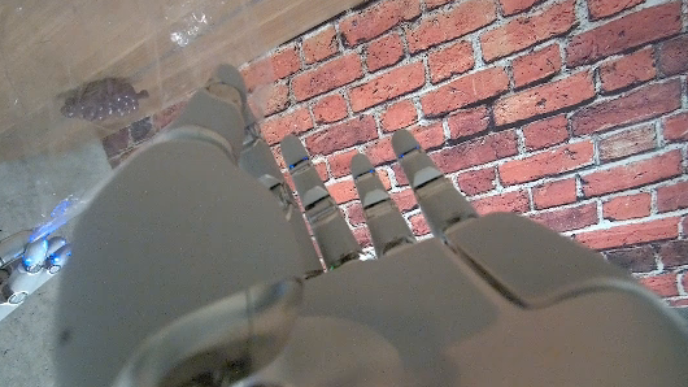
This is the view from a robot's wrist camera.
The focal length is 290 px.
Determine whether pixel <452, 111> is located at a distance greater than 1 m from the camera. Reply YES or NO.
NO.
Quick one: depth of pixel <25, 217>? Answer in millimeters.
680 mm.
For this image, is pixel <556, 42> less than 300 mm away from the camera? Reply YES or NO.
NO.
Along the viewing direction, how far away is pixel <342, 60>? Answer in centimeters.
69.8 cm.
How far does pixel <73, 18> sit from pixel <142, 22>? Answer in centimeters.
8.0 cm.
